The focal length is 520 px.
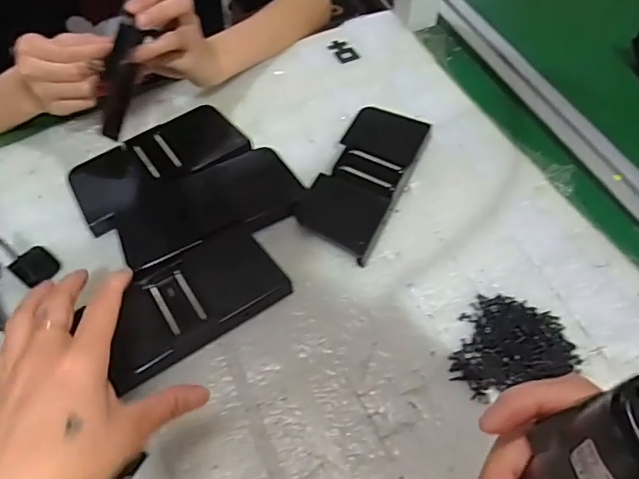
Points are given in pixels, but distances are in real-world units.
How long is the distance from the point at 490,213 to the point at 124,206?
1.071 feet

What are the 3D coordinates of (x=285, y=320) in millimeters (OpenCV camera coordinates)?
(-27, 64, 414)

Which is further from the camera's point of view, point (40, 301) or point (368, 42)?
point (368, 42)

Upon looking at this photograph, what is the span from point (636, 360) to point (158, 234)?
0.384 m

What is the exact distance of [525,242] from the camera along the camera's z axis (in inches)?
17.74

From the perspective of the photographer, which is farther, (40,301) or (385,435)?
(385,435)

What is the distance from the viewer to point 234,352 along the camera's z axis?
40.4 cm

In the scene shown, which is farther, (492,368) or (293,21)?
(293,21)

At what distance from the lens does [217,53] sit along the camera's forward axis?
0.519m

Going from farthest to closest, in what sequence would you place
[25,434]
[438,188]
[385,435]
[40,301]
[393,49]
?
[393,49] > [438,188] > [385,435] > [40,301] > [25,434]

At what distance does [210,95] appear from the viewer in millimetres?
556

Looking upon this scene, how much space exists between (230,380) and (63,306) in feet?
0.439

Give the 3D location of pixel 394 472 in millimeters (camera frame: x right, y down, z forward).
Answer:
(50, 157, 357)

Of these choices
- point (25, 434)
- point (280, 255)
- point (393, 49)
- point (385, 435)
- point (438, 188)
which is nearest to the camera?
point (25, 434)

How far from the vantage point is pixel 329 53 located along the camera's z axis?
0.595 metres

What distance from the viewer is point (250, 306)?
40.8 cm

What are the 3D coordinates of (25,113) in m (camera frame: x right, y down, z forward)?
(-0.297, -0.127, 0.515)

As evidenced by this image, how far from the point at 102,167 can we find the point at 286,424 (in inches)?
11.23

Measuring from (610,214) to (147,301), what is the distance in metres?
0.411

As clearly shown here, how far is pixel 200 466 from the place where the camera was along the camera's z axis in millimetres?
357

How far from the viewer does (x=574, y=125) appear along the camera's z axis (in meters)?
0.535

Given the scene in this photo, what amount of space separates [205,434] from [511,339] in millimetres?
235

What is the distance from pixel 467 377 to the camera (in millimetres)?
391
